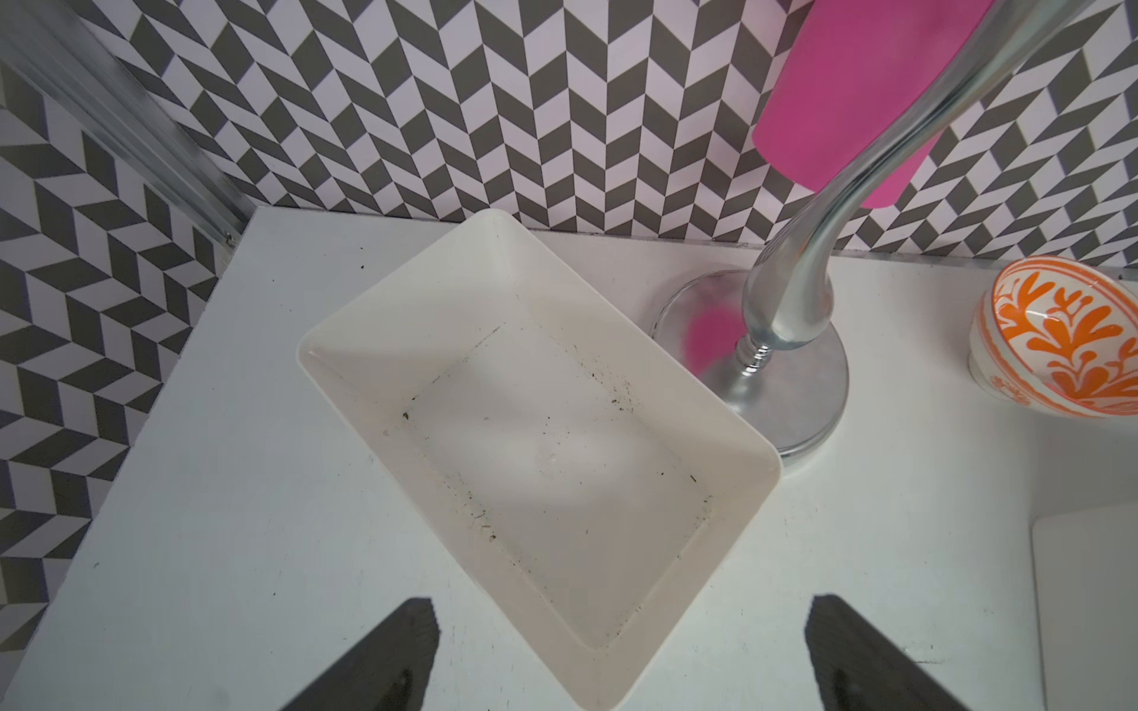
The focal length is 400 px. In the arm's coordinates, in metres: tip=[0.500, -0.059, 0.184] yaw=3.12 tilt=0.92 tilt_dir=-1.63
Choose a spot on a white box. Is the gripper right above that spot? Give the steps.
White box: pixel (587, 477)
Where the gripper would land: (592, 597)
Error right in the picture ~ -0.003 m
Error up in the picture ~ 0.069 m
Picture right, in the arm's axes = (cos(yaw), sin(yaw)) = (cos(3.12), sin(3.12)) = (-1.000, 0.022)
Picture up, in the arm's axes = (-sin(yaw), cos(yaw)) = (-0.022, -1.000)
Move = error right * picture right + error up * picture up = -0.003 * (-1.000, 0.022) + 0.069 * (-0.022, -1.000) = (0.001, -0.069) m
New position = tip + move = (0.500, -0.059) + (0.001, -0.069) = (0.501, -0.128) m
Distance to move = sqrt(0.001**2 + (-0.069)**2) = 0.069 m
Lined up (within 0.02 m)? 0.069 >= 0.02, so no
